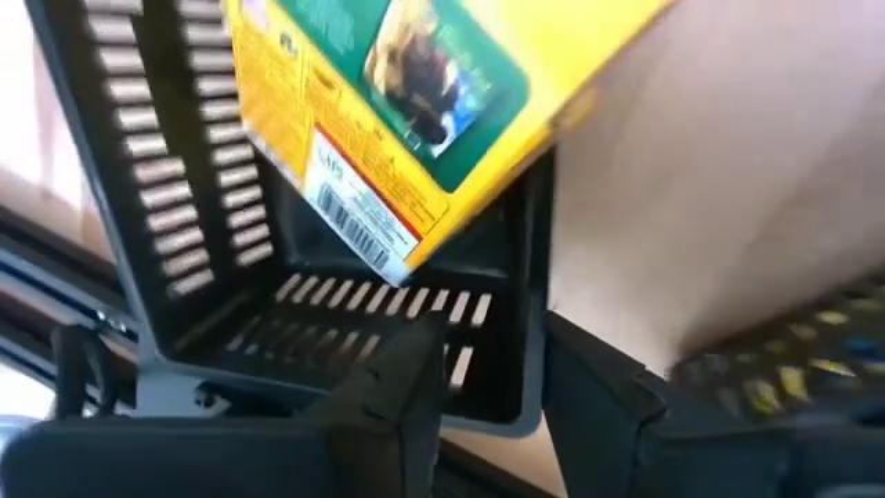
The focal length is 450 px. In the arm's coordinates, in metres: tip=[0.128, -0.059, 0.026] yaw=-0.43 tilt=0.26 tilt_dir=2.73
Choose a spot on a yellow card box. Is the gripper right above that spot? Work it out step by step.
Yellow card box: pixel (490, 57)
Going straight down, the gripper lands at: (507, 276)
Error right in the picture ≈ 0.003 m
Error up in the picture ≈ 0.061 m
Picture right, in the arm's axes = (cos(yaw), sin(yaw)) = (cos(-0.43), sin(-0.43)) = (0.909, -0.417)
Picture up, in the arm's axes = (-sin(yaw), cos(yaw)) = (0.417, 0.909)
Move = error right · picture right + error up · picture up = 0.003 · (0.909, -0.417) + 0.061 · (0.417, 0.909) = (0.028, 0.054) m
Goal = tip + move = (0.128, -0.059) + (0.028, 0.054) = (0.156, -0.005) m
Distance to move = √(0.028² + 0.054²) = 0.061 m
Lined up (within 0.02 m)? 0.061 ≥ 0.02, so no
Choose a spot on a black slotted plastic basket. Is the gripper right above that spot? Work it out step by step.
Black slotted plastic basket: pixel (266, 309)
Going straight down, the gripper lands at: (507, 276)
Error right in the picture ≈ -0.074 m
Error up in the picture ≈ -0.010 m
Picture right, in the arm's axes = (cos(yaw), sin(yaw)) = (cos(-0.43), sin(-0.43)) = (0.909, -0.417)
Picture up, in the arm's axes = (-sin(yaw), cos(yaw)) = (0.417, 0.909)
Move = error right · picture right + error up · picture up = -0.074 · (0.909, -0.417) + (-0.010) · (0.417, 0.909) = (-0.071, 0.022) m
Goal = tip + move = (0.128, -0.059) + (-0.071, 0.022) = (0.057, -0.037) m
Distance to move = √((-0.071)² + 0.022²) = 0.074 m
Lined up (within 0.02 m)? 0.074 ≥ 0.02, so no
